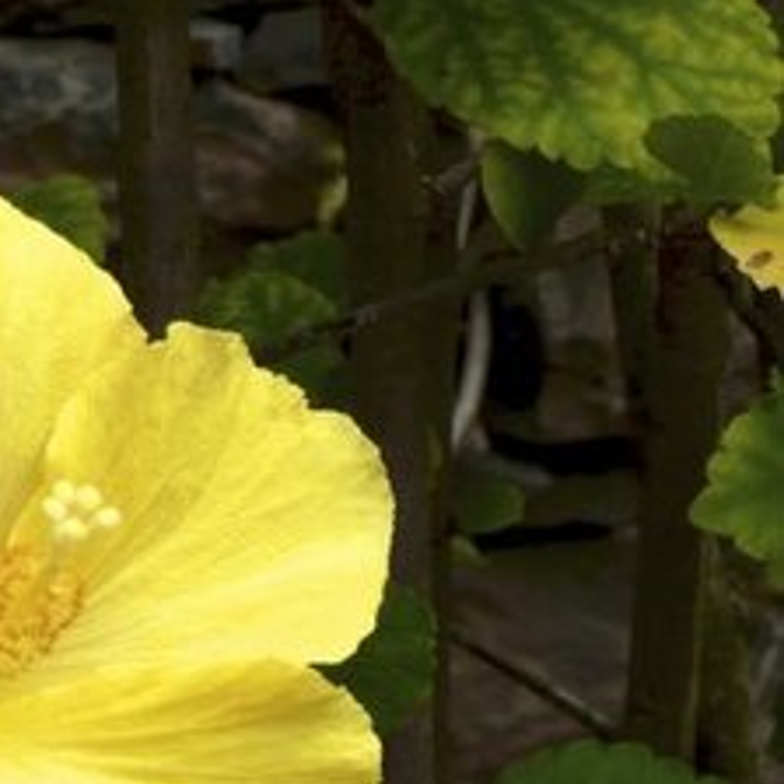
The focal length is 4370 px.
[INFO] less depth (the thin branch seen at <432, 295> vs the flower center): the flower center
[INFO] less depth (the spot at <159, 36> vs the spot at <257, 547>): the spot at <257, 547>
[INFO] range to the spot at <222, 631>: 71 cm
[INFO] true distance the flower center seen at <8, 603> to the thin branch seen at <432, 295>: 23 cm
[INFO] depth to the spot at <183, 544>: 71 cm
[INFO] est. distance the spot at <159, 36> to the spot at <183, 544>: 18 cm
